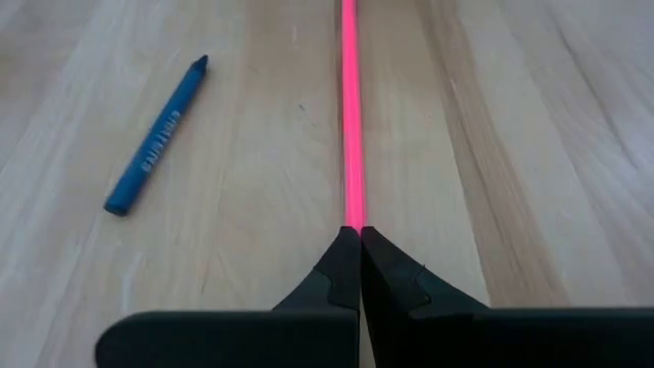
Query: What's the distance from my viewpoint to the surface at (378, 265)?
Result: 0.079 metres
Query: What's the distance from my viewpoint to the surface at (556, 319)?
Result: 0.036 metres
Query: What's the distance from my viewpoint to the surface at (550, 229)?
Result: 0.123 metres
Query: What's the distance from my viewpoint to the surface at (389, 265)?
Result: 0.079 metres
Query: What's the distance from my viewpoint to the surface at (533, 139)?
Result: 0.139 metres
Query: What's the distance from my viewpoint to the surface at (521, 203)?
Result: 0.128 metres
